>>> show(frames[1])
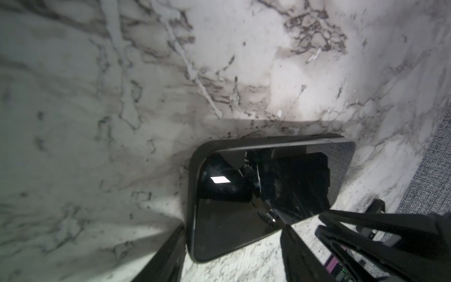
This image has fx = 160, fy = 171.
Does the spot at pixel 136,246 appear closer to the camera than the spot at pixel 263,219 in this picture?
Yes.
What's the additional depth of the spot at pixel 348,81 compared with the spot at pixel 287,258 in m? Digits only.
0.054
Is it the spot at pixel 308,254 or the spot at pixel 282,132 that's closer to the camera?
spot at pixel 308,254
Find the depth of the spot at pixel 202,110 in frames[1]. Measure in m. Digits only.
0.079
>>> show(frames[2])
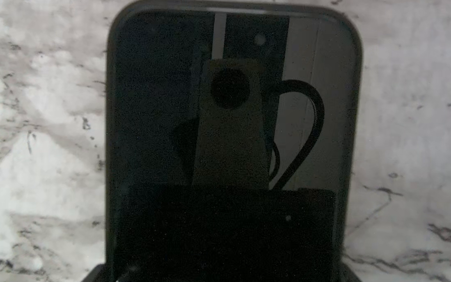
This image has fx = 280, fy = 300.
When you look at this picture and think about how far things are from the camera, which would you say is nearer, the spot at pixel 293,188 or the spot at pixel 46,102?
spot at pixel 293,188
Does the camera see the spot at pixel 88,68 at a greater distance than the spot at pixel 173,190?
Yes.
